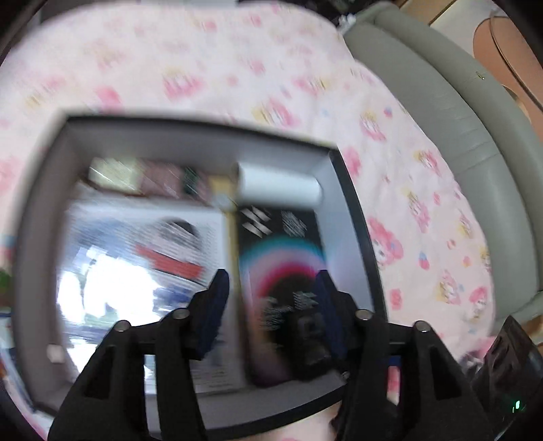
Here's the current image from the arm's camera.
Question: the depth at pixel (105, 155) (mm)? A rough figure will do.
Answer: 158 millimetres

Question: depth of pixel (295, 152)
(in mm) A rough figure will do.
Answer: 219 millimetres

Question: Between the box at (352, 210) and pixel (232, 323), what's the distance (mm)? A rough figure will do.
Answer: 173 millimetres

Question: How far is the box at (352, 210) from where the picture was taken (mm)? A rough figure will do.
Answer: 225 millimetres

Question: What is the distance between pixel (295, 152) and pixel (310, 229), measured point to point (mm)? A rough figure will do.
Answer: 89 millimetres

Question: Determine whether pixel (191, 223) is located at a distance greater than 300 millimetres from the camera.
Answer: no

